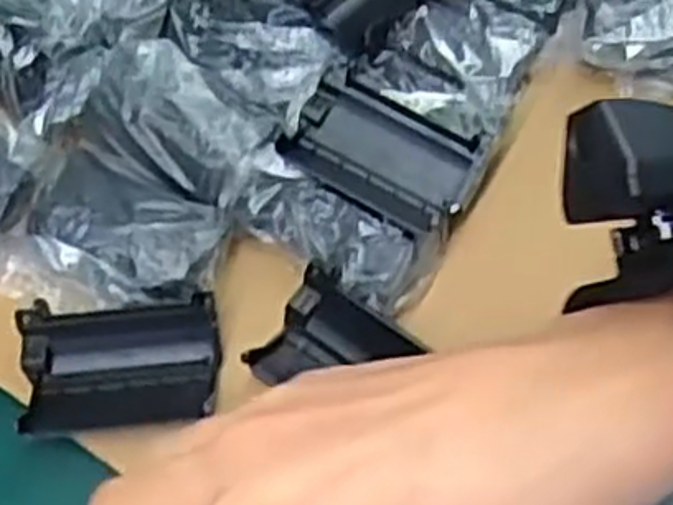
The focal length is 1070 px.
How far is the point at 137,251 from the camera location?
0.403 m

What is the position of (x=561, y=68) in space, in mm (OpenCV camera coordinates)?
(96, -78, 447)

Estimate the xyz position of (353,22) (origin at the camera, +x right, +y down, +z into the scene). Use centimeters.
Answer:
(0.7, -9.5, 43.9)

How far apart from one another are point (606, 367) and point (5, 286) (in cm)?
24.9

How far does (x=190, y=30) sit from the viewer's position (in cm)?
44.1

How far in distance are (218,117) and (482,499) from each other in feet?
0.722

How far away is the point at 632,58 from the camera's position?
427 millimetres

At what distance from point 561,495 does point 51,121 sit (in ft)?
0.869

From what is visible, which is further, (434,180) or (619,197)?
(434,180)

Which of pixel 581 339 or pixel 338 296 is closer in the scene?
pixel 581 339

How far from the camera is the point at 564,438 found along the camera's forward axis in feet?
0.846

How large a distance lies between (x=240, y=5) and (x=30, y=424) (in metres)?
0.182

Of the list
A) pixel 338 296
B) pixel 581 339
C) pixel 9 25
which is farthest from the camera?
pixel 9 25

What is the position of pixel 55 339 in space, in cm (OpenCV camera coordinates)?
(-10.2, 3.1, 40.7)

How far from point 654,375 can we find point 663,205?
43 mm

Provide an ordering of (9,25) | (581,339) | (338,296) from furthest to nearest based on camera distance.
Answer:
1. (9,25)
2. (338,296)
3. (581,339)

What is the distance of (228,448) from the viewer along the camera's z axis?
0.910ft

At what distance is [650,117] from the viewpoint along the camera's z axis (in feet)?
0.906

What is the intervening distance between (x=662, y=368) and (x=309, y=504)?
0.306ft

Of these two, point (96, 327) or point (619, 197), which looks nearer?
point (619, 197)

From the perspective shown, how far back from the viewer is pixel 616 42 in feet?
1.401

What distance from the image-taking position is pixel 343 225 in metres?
0.400

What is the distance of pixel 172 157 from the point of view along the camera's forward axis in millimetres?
421
